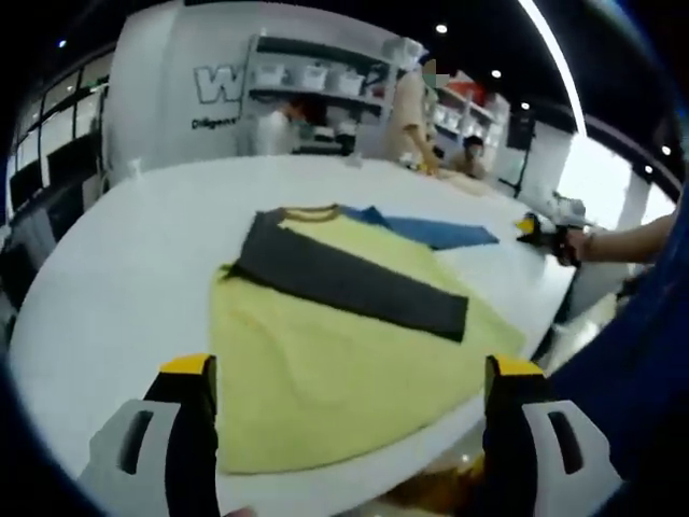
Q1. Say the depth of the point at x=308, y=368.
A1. The point at x=308, y=368 has a depth from the camera of 19.1 centimetres.

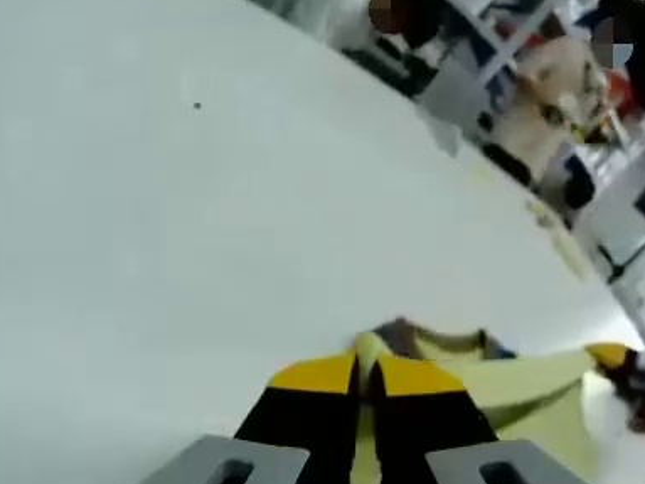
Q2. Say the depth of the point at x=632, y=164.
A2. The point at x=632, y=164 has a depth from the camera of 351.7 centimetres.

